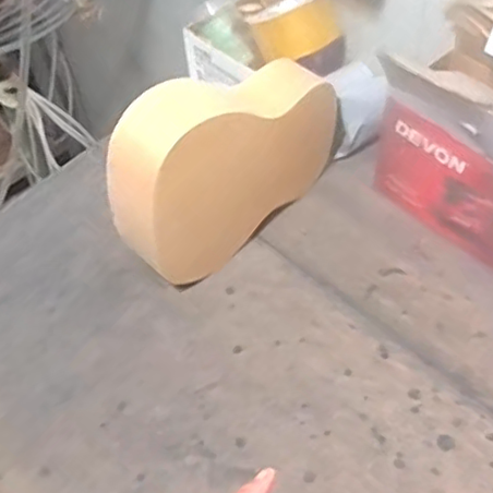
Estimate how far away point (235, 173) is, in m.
0.675
